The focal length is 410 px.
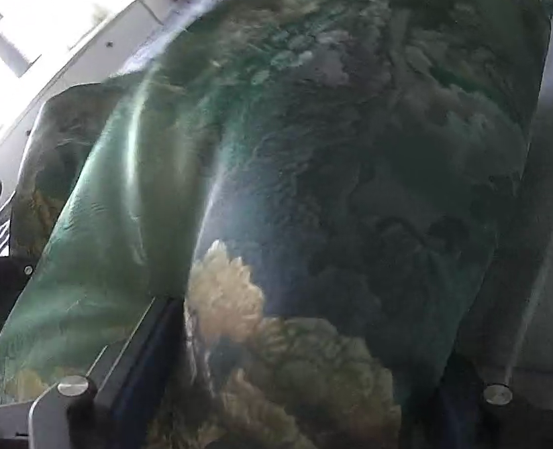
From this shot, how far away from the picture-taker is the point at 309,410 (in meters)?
0.08

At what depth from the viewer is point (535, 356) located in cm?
11.8

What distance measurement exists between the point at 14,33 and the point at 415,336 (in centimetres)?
286.7

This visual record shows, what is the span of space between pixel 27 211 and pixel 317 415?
0.660 feet

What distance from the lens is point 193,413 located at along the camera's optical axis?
0.293ft

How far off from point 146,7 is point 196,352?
7.434 feet

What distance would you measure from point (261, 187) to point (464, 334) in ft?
0.33

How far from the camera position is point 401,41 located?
3.83 inches

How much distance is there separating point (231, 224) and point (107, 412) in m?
0.05

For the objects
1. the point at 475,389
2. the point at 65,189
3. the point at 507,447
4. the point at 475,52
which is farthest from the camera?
the point at 65,189

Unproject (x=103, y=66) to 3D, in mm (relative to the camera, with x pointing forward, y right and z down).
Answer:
(1854, -884, -788)

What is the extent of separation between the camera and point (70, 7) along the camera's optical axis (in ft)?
7.13

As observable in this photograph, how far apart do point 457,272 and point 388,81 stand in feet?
0.16

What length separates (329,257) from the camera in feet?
0.27

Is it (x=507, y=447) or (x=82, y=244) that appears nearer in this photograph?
(x=507, y=447)

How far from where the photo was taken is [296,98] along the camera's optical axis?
9.5cm

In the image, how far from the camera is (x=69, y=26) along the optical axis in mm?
2229

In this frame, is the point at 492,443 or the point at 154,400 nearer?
the point at 492,443

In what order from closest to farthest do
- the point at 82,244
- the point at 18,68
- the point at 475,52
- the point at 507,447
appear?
the point at 507,447 → the point at 475,52 → the point at 82,244 → the point at 18,68

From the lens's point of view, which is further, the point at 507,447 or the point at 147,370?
the point at 147,370

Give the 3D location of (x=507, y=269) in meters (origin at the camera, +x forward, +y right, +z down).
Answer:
(0.144, 0.090, 0.019)

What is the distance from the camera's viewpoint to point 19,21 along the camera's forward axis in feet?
6.62

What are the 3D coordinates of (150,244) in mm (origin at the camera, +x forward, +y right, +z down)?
(115, -36, 6)
